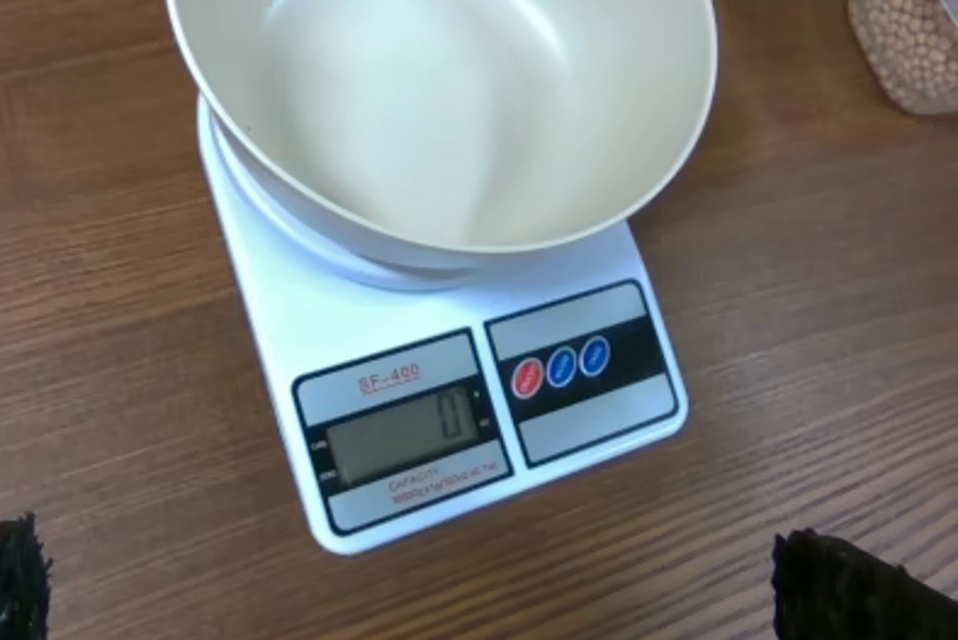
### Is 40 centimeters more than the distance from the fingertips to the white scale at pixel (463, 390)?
Yes.

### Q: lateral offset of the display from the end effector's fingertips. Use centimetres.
The side offset from the fingertips to the display works out to 0.6 centimeters left.

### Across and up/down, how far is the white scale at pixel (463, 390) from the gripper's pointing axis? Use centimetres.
The in-plane displacement from the gripper axis to the white scale at pixel (463, 390) amounts to 1.2 centimeters right and 8.3 centimeters down.

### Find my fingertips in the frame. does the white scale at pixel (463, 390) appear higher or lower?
The white scale at pixel (463, 390) is higher in the frame.

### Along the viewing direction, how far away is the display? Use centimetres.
Looking through the camera, the display is about 27.4 centimeters away.

